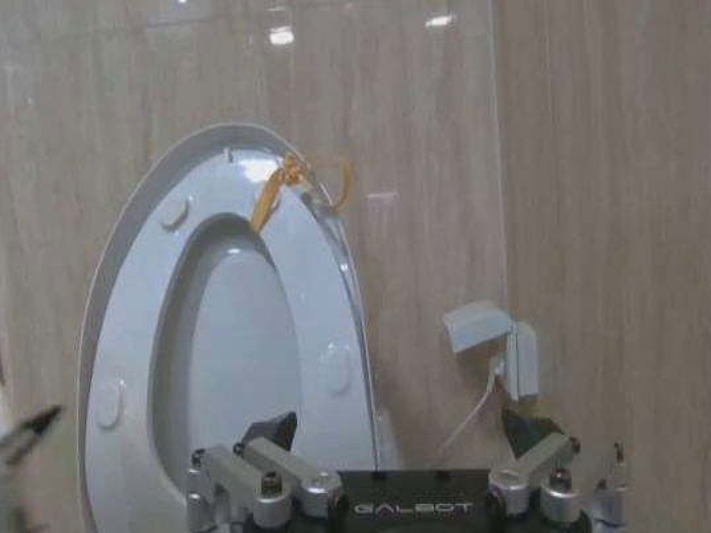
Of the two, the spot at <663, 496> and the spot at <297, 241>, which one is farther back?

The spot at <297, 241>

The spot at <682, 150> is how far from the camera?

15.4 inches

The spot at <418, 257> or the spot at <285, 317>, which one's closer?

The spot at <285, 317>

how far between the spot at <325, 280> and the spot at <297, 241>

2.3 inches

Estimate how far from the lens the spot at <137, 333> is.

23.3 inches

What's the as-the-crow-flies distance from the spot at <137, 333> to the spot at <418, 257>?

20.4 inches

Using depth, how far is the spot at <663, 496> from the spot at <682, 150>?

11.2 inches

